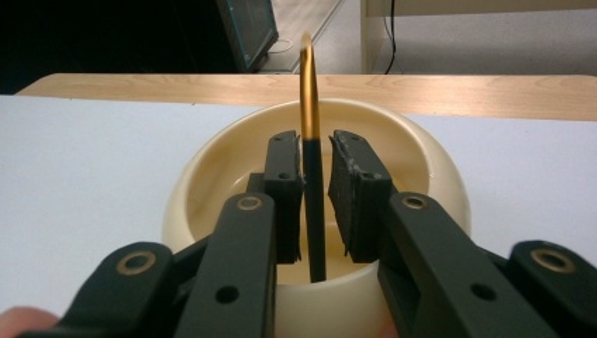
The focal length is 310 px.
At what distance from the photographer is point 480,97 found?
11.75 inches

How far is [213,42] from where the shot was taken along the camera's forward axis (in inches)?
54.52

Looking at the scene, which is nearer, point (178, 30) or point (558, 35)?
point (178, 30)

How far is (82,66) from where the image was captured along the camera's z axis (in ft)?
4.003

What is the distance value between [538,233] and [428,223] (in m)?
0.151

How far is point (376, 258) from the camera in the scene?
0.086 metres

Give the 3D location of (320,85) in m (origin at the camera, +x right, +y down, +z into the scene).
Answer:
(0.027, -0.099, 0.365)

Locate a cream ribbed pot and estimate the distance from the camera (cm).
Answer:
[211,183], 11.8 cm

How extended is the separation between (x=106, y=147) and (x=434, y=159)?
0.320 meters

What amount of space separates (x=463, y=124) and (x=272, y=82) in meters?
0.232

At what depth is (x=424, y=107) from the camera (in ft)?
0.994

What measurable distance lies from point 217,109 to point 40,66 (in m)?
1.165

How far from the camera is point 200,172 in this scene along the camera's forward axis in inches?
4.41

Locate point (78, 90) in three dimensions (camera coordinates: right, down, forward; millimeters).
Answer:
(-344, -122, 476)

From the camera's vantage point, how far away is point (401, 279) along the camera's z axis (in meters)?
0.070

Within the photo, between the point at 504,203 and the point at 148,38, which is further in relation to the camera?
the point at 148,38

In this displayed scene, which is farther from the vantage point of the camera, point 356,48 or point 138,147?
point 356,48

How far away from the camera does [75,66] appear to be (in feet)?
3.916
